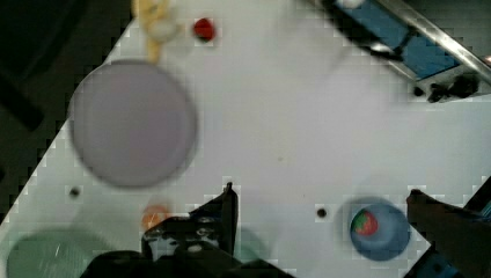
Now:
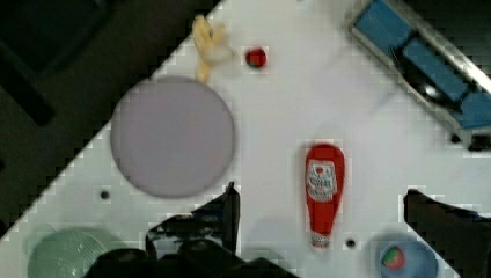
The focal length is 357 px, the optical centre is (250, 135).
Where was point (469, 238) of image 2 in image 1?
on the gripper
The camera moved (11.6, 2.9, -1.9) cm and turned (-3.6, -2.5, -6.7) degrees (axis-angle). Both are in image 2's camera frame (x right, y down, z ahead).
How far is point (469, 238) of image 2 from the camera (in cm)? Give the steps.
Same point in image 1: it moves with the camera, so can't triangulate
Estimated depth ≈ 12.3 cm
